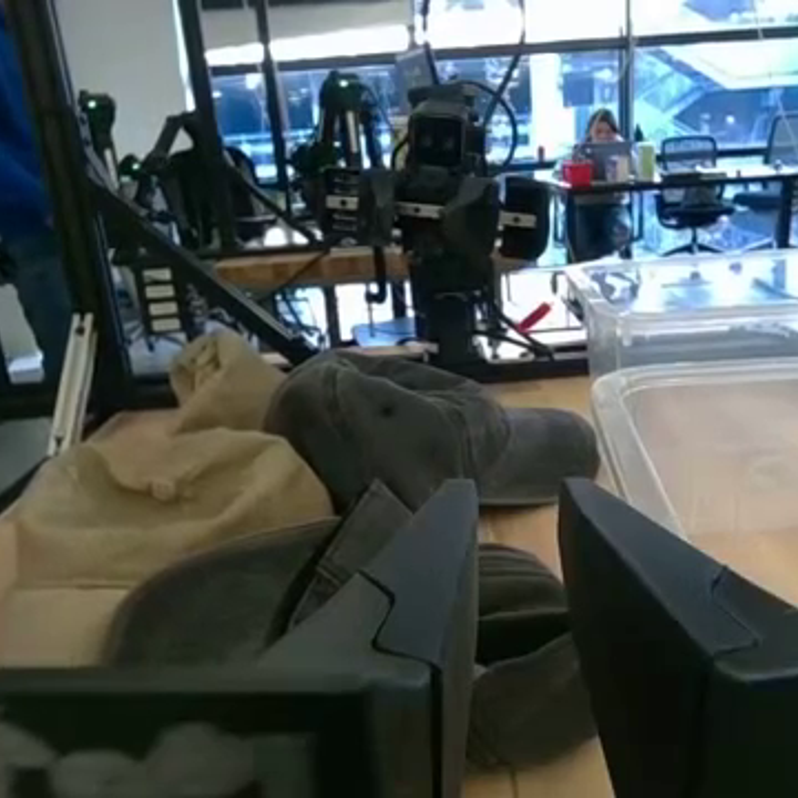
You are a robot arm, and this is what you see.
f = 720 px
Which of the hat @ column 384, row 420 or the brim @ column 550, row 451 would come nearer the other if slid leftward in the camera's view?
The brim
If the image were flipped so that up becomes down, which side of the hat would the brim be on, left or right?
Right
